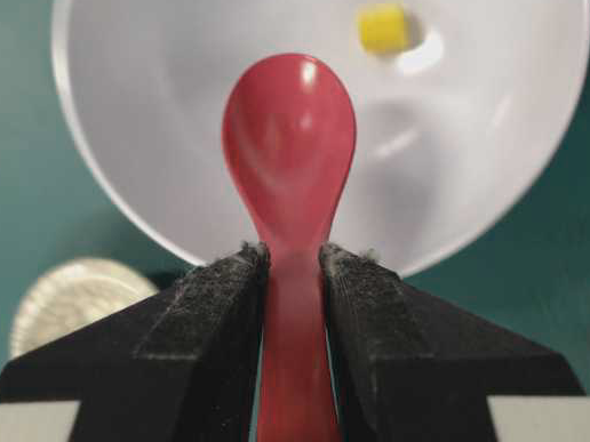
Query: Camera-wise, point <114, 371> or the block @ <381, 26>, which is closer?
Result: point <114, 371>
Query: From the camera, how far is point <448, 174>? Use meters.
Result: 0.232
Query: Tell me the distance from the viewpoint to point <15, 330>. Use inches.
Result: 10.5
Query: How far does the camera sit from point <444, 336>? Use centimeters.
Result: 9.4
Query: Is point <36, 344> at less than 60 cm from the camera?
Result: yep
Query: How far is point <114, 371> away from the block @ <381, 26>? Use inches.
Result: 7.4
